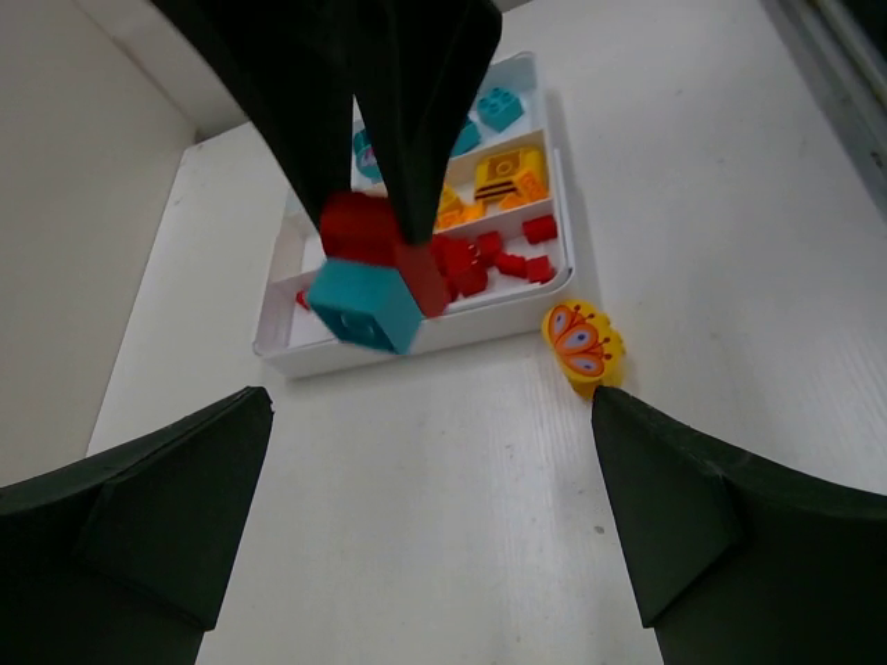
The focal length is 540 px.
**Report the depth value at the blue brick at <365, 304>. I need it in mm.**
approx. 181 millimetres

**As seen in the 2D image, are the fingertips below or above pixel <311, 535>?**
above

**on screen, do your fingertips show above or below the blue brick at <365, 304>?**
below

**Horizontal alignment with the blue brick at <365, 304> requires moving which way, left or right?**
left

